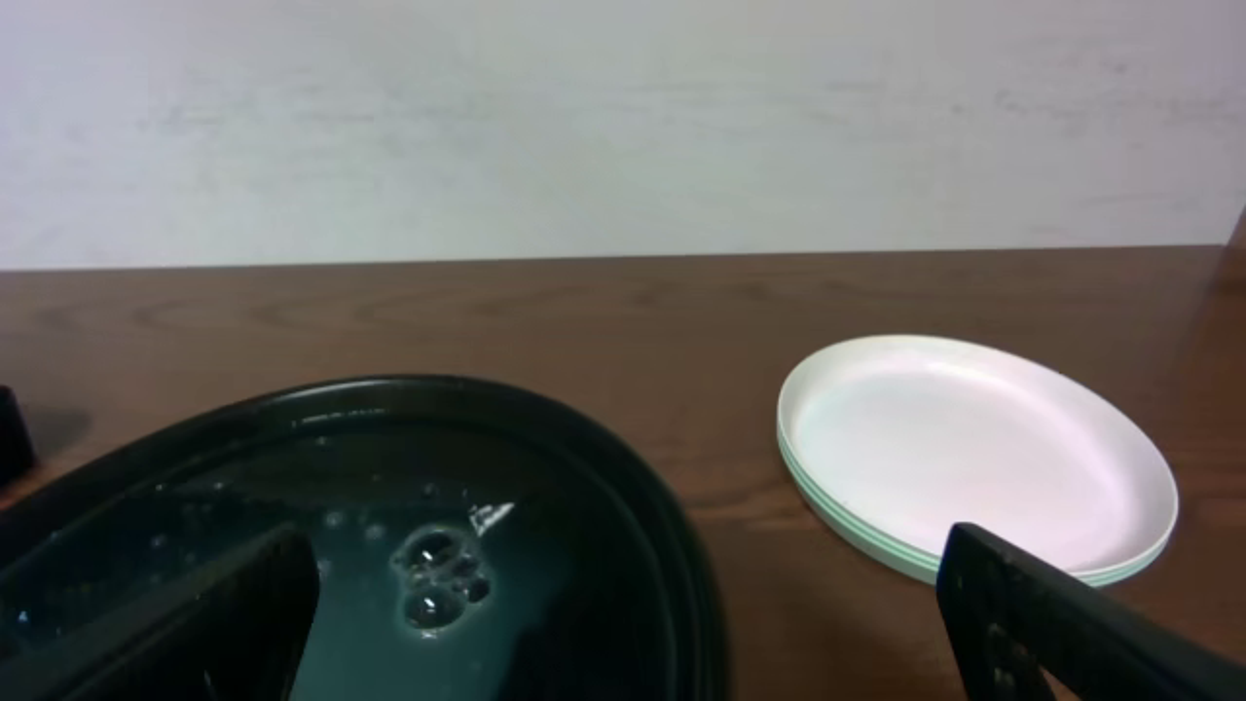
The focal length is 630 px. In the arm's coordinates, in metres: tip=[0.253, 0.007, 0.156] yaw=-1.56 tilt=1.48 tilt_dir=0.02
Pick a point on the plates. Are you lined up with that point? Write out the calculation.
Plates: at (976, 458)
Where the gripper would land if it went straight down: below the image
Gap right in the image: about 0.186 m
Gap up in the image: about 0.209 m
Image right, in the arm's axes = (cos(yaw), sin(yaw)) = (cos(-1.56), sin(-1.56)) = (0.011, -1.000)
Image up, in the arm's axes = (-sin(yaw), cos(yaw)) = (1.000, 0.011)
Move = gap right * image right + gap up * image up = 0.186 * (0.011, -1.000) + 0.209 * (1.000, 0.011) = (0.211, -0.184) m
New position = tip + move = (0.253, 0.007) + (0.211, -0.184) = (0.464, -0.177) m
Distance to move = sqrt(0.211^2 + (-0.184)^2) = 0.280 m
Lined up (within 0.02 m)? 0.280 >= 0.02, so no
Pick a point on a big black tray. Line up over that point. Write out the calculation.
Big black tray: at (643, 516)
Where the gripper would land if it went straight down: below the image
Gap right in the image: about 0.001 m
Gap up in the image: about 0.166 m
Image right, in the arm's axes = (cos(yaw), sin(yaw)) = (cos(-1.56), sin(-1.56)) = (0.011, -1.000)
Image up, in the arm's axes = (-sin(yaw), cos(yaw)) = (1.000, 0.011)
Move = gap right * image right + gap up * image up = 0.001 * (0.011, -1.000) + 0.166 * (1.000, 0.011) = (0.166, 0.001) m
New position = tip + move = (0.253, 0.007) + (0.166, 0.001) = (0.419, 0.008) m
Distance to move = sqrt(0.166^2 + 0.001^2) = 0.166 m
Lined up to begin with (within 0.02 m)? 0.166 >= 0.02, so no
